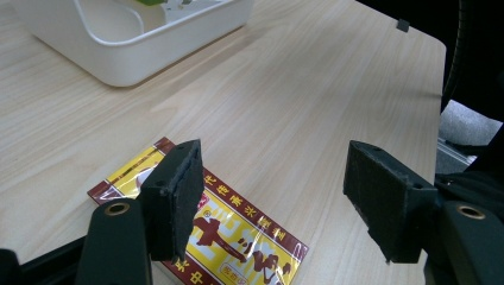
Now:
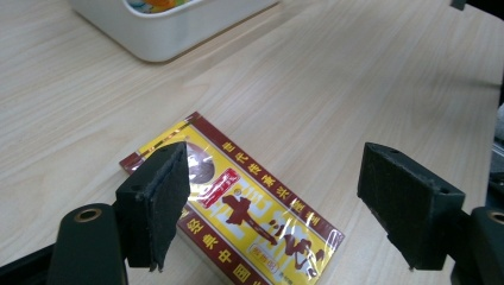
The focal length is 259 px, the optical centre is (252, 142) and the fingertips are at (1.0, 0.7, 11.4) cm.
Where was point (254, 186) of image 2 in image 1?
[223, 207]
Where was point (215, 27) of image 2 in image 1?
[182, 52]
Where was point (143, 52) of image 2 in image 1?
[110, 78]
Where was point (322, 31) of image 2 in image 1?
[285, 52]
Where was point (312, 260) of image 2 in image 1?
[279, 274]
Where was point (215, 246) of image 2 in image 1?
[187, 268]
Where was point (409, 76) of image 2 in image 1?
[364, 93]
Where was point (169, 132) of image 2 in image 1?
[138, 158]
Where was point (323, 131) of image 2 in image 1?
[288, 148]
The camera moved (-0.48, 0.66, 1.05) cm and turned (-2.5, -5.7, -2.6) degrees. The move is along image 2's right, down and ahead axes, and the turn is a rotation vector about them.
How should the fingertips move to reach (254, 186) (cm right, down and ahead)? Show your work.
Same point in image 1: (223, 207)
Lens distortion: small
Corrected for the turn = (223, 207) rotated by (2.5, 5.7, 2.6) degrees = (246, 194)
Parallax in x = 246 - 254 = -8 px, too small to triangulate
Depth ≈ 15.0 cm
Right of the camera = (x - centre x) · depth / focal length = (254 - 252) · 15.0 / 259 = 0.1 cm
Down from the camera = (y - centre y) · depth / focal length = (186 - 142) · 15.0 / 259 = 2.5 cm
Offset = (right, down, depth) - fingertips = (0.1, 2.5, 15.0) - (1.0, 0.7, 11.4) = (-0.9, 1.8, 3.6) cm
Between the fingers? no
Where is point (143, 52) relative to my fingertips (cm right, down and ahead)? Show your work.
Same point in image 1: (110, 78)
Lens distortion: small
Corrected for the turn = (110, 78) rotated by (2.5, 5.7, 2.6) degrees = (144, 64)
Parallax in y = 64 - 52 = 12 px
Pixels from centre = 64 - 142 = -78 px
Depth = (focal length · move down - pixels from centre · move ahead) / parallax = (259 · 0.66 - (-78) · 1.05) / 12 = (170.94 - (-81.9)) / 12 = 252.84 / 12 = 21.1 cm
Right of the camera = (x - centre x) · depth / focal length = (143 - 252) · 21.1 / 259 = -8.9 cm
Down from the camera = (y - centre y) · depth / focal length = (52 - 142) · 21.1 / 259 = -7.3 cm
Offset = (right, down, depth) - fingertips = (-8.9, -7.3, 21.1) - (1.0, 0.7, 11.4) = (-9.9, -8.0, 9.7) cm
Between the fingers? no
